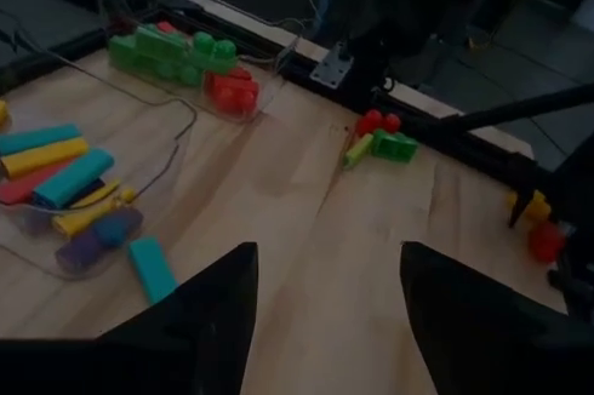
**Find the cyan block at column 17, row 142 in the image. Is the small red block at column 544, row 238 to the right or left of it?**
right

**Based on the image, is the small red block at column 544, row 238 more than 2 cm across? Reply YES or NO.**
YES

**Does the cyan block at column 17, row 142 need to move down or up in the image so that it reaches the small red block at column 544, row 238?**
down

